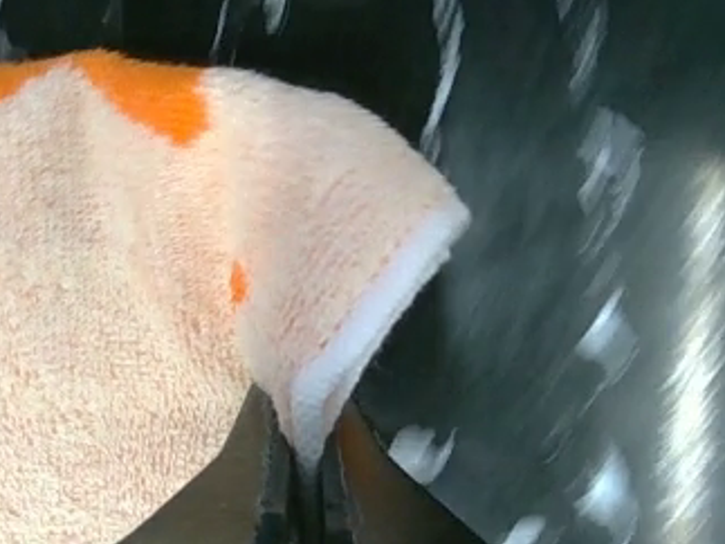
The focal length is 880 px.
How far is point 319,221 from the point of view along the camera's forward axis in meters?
0.13

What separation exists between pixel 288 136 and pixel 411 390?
6.0 centimetres

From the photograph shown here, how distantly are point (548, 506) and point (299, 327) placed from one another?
0.08 meters

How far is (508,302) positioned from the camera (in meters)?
0.17

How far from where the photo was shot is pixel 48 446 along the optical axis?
0.16m

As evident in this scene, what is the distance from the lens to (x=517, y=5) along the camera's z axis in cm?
16.1

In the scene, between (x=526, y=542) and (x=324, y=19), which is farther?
(x=526, y=542)

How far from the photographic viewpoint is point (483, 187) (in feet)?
0.55

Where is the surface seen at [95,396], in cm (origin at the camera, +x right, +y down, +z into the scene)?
(-5.0, 2.3, 16.1)

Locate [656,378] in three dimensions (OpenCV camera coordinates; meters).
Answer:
(0.059, 0.022, 0.180)

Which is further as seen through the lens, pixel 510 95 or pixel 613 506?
pixel 613 506

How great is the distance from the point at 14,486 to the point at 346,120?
93mm

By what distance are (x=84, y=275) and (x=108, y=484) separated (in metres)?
0.04

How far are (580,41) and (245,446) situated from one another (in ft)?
0.32

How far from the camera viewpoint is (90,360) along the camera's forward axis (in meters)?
0.16

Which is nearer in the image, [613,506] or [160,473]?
[160,473]

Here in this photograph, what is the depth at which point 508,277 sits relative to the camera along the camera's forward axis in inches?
6.77

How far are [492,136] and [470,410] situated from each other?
54 mm

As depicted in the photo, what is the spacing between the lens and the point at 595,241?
17.2 centimetres

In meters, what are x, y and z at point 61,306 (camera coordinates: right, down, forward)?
(-0.055, 0.006, 0.158)

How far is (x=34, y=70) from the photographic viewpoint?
0.15 metres
